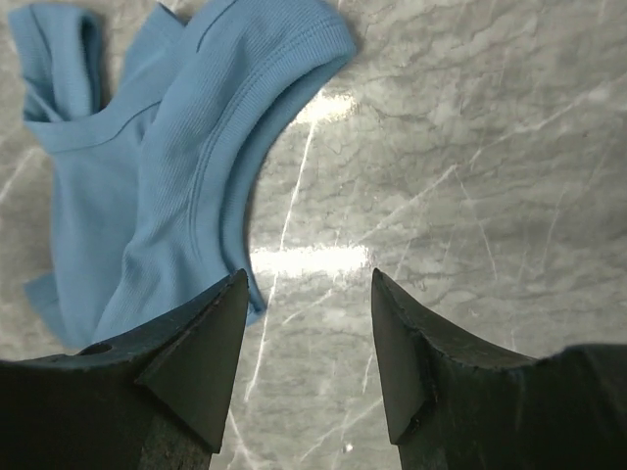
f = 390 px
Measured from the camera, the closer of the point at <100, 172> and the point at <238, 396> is the point at <100, 172>.
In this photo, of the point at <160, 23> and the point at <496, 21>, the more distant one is the point at <160, 23>.
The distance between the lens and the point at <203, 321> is 9.6 centimetres.
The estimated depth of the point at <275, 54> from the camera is 19.8 centimetres.
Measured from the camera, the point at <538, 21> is 18.2 centimetres away.
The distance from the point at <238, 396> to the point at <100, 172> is 18.7 centimetres.
